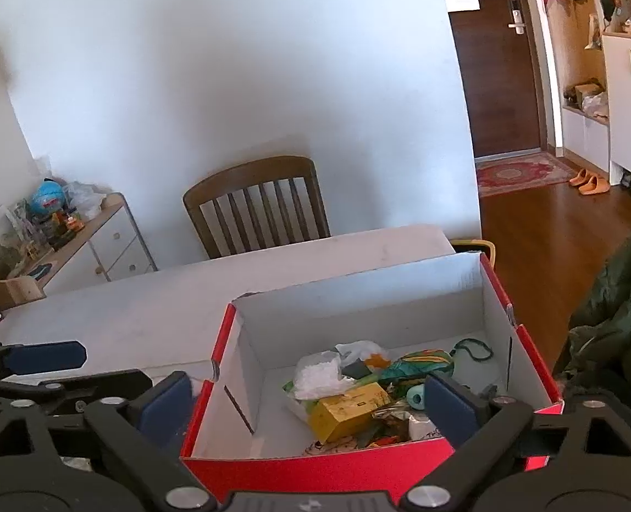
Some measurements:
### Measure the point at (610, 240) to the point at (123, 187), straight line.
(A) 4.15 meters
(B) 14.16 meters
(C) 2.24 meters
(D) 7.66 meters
C

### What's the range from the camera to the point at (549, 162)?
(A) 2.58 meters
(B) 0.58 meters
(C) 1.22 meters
A

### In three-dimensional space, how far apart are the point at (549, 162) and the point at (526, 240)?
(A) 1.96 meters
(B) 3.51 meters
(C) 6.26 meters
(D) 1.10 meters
D

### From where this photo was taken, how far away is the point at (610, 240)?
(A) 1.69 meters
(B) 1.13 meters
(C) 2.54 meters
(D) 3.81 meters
A

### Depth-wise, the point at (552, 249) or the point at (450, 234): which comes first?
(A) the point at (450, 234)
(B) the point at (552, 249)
A

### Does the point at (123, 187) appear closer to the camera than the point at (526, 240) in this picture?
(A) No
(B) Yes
B

